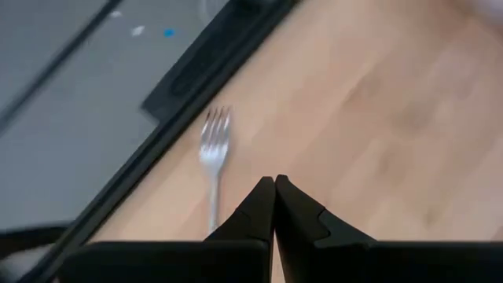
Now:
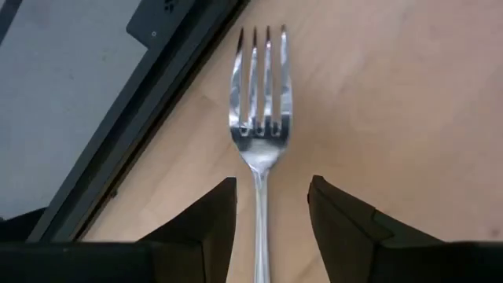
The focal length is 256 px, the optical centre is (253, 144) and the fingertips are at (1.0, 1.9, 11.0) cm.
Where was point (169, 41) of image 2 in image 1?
[174, 115]
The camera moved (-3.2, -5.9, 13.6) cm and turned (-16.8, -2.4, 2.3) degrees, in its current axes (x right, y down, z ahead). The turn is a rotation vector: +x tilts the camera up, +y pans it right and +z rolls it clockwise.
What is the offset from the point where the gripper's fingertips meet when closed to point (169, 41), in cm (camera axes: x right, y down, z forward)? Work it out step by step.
In image 1: (174, 115)
Lens distortion: small, but the shift is too small to rely on once the turn is undone
Depth ≈ 12.0 cm
Right of the camera = (x - centre x) * depth / focal length = (169 - 253) * 12.0 / 256 = -3.9 cm
Down from the camera = (y - centre y) * depth / focal length = (41 - 144) * 12.0 / 256 = -4.8 cm
From the fingertips = (right, down, depth) - fingertips = (-3.9, -4.8, 12.0) - (1.0, 1.9, 11.0) = (-4.9, -6.7, 1.0) cm
Between the fingers? no
